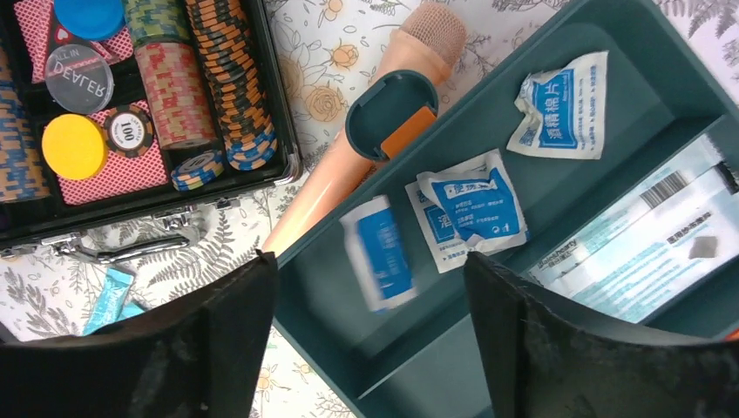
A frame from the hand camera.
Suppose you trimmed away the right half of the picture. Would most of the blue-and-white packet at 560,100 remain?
no
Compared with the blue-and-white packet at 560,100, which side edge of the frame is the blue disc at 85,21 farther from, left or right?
right
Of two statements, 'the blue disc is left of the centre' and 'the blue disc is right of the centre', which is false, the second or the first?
the second
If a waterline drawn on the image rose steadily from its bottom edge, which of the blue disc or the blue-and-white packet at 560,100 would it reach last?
the blue disc
